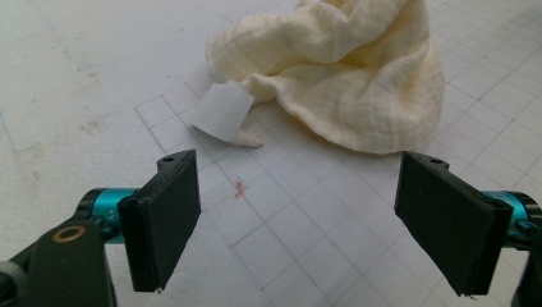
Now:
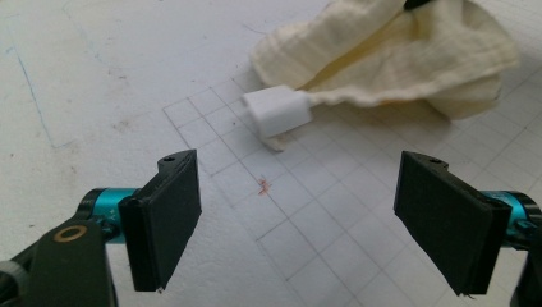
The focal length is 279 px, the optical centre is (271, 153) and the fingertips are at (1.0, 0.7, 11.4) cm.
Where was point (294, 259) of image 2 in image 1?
[270, 266]
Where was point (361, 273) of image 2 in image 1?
[340, 279]
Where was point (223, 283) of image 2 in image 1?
[193, 295]
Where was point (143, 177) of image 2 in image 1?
[113, 181]
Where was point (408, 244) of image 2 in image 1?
[390, 248]
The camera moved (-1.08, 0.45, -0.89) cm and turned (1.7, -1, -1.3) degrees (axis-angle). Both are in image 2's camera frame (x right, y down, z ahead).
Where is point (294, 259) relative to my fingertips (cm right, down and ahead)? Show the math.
Same point in image 1: (270, 266)
Lens distortion: small
Corrected for the turn = (270, 266) rotated by (-1.7, 1, 1.3) degrees = (272, 276)
Disparity in x = 272 − 294 = -22 px
Pixels from centre = 272 − 271 = 1 px
Depth = (focal length × move right − pixels from centre × move ahead) ÷ disparity = (279 × (-1.08) − 1 × (-0.89)) ÷ (-22) = (-301.32 − (-0.89)) ÷ (-22) = -300.43 ÷ (-22) = 13.7 cm
Right of the camera = (x − centre x) × depth ÷ focal length = (294 − 271) × 13.7 ÷ 279 = 1.1 cm
Down from the camera = (y − centre y) × depth ÷ focal length = (259 − 153) × 13.7 ÷ 279 = 5.2 cm
From the fingertips = (right, down, depth) − fingertips = (1.1, 5.2, 13.7) − (1.0, 0.7, 11.4) = (0.1, 4.5, 2.3) cm
Is that point where the fingertips would close? no
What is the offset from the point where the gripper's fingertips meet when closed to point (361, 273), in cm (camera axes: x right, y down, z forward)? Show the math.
Same point in image 1: (340, 279)
Lens distortion: small
Corrected for the turn = (340, 279) rotated by (-1.7, 1, 1.3) degrees = (343, 291)
Disparity in x = 343 − 361 = -18 px
Pixels from centre = 343 − 271 = 72 px
Depth = (focal length × move right − pixels from centre × move ahead) ÷ disparity = (279 × (-1.08) − 72 × (-0.89)) ÷ (-18) = (-301.32 − (-64.08)) ÷ (-18) = -237.24 ÷ (-18) = 13.2 cm
Right of the camera = (x − centre x) × depth ÷ focal length = (361 − 271) × 13.2 ÷ 279 = 4.3 cm
Down from the camera = (y − centre y) × depth ÷ focal length = (273 − 153) × 13.2 ÷ 279 = 5.7 cm
From the fingertips = (right, down, depth) − fingertips = (4.3, 5.7, 13.2) − (1.0, 0.7, 11.4) = (3.3, 5.0, 1.8) cm
Is that point where the fingertips would close? no
